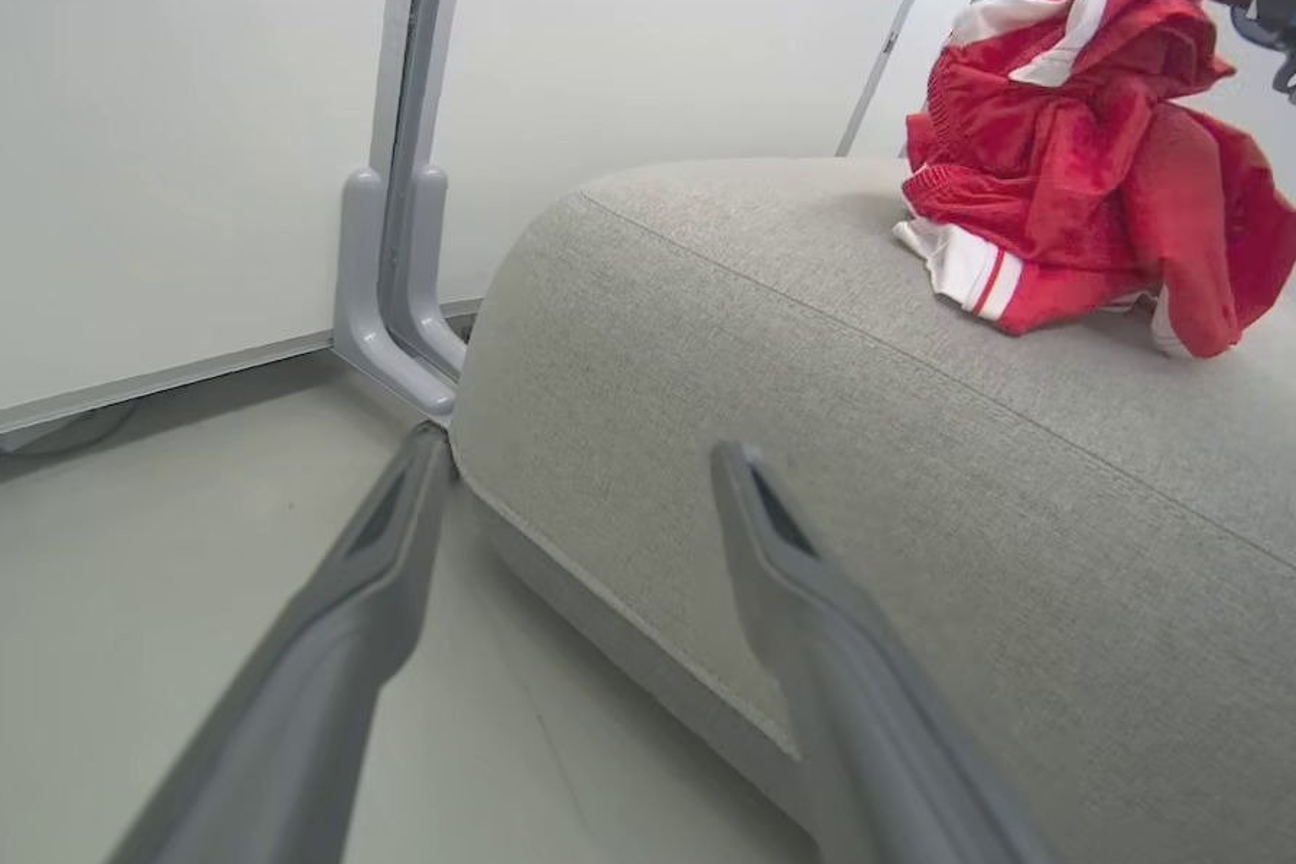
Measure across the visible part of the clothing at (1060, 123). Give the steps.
True span ≈ 16.4 cm
Edges: (925, 104), (1263, 153)
Apparent span = √((1263 − 925)² + (153 − 104)²) = 342 px
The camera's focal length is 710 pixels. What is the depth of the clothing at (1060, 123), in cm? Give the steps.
Distance from the camera = focal length × true span / apparent span = 710 × 16.4 / 342 = 34.0 cm
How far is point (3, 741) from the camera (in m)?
0.397
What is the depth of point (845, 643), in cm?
6.7
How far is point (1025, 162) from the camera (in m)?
0.360
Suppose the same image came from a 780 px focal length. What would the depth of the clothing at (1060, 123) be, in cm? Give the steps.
Distance from the camera = focal length × true span / apparent span = 780 × 16.4 / 342 = 37.4 cm
